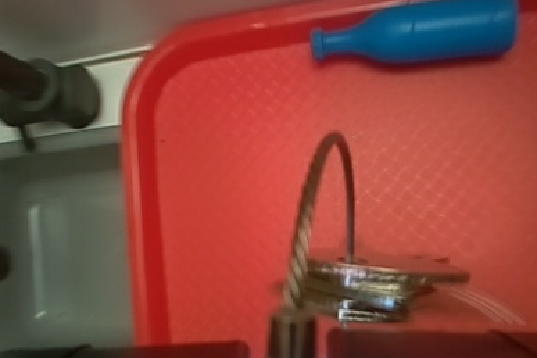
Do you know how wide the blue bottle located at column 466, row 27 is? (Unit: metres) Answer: roughly 0.033 m
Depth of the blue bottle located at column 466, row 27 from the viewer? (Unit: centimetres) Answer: roughly 24.7 cm
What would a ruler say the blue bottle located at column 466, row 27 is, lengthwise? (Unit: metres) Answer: roughly 0.114 m
